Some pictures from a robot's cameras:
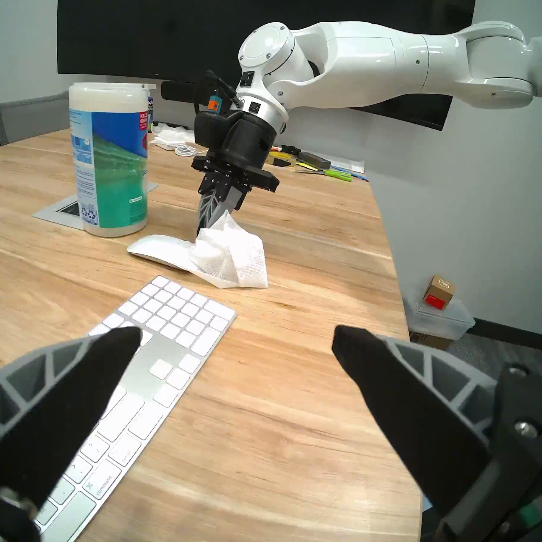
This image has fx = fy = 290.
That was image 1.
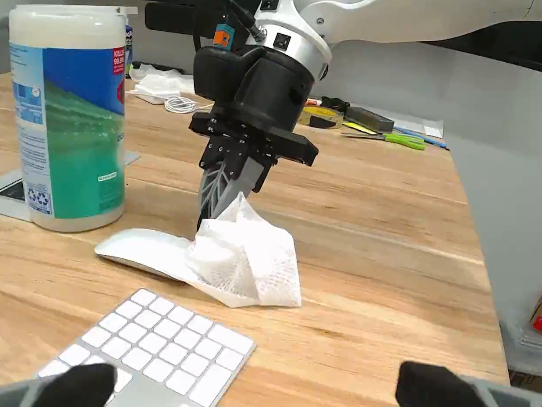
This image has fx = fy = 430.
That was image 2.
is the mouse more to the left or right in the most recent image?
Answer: left
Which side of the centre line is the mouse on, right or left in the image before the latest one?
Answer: left
